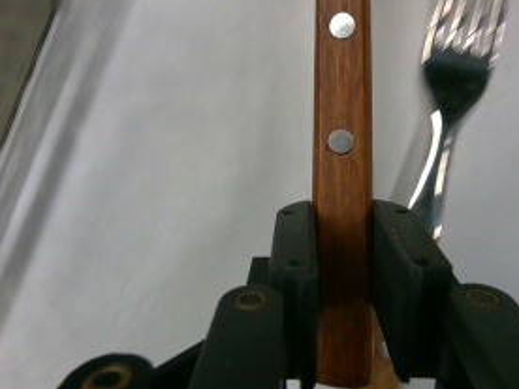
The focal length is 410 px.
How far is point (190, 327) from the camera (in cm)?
14.6
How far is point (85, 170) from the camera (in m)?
0.15
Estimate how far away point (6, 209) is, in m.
0.15
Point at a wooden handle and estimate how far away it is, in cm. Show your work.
Position in the image: (343, 70)
Endpoints: (314, 187), (371, 187)
Size in pixels = 371 − 314 = 57 px
True size ≈ 1.2 cm
Depth = focal length × true size / size in pixels = 410 × 1.2 / 57 = 8.6 cm
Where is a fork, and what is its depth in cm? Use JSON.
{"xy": [467, 21], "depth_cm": 14.0}
